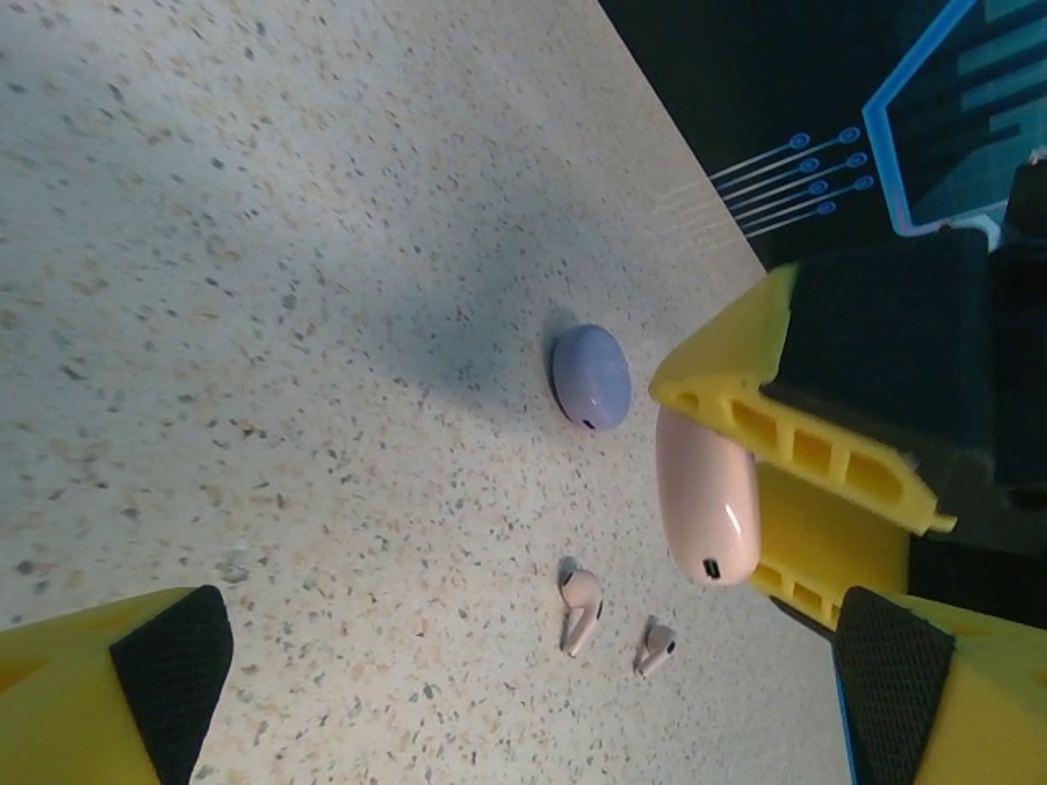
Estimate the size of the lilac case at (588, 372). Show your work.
Actual span ≈ 4.7 cm
Edges: (584, 324), (594, 428)
Span in the image = √((594 - 584)² + (428 - 324)²) = 104 px
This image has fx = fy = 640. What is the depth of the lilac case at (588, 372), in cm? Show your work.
Depth = focal length × actual span / span in the image = 640 × 4.7 / 104 = 28.9 cm
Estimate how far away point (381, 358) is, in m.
0.199
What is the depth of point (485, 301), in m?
0.253
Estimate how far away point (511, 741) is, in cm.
20.9
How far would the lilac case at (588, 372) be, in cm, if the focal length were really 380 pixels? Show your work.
Depth = focal length × actual span / span in the image = 380 × 4.7 / 104 = 17.2 cm
